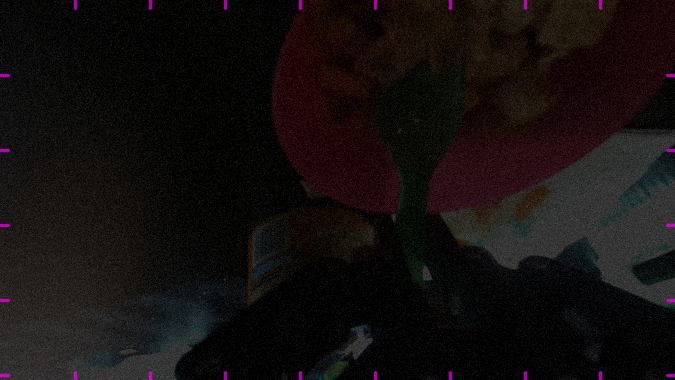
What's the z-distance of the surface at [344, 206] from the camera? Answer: 23.6 cm
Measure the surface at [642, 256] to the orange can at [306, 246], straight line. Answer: 25.0 cm
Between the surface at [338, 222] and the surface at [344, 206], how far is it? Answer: 1.3 cm
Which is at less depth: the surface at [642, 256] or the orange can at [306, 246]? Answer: The orange can at [306, 246]
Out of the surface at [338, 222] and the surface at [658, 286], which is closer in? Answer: The surface at [338, 222]
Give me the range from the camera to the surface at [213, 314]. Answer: 35.4 cm
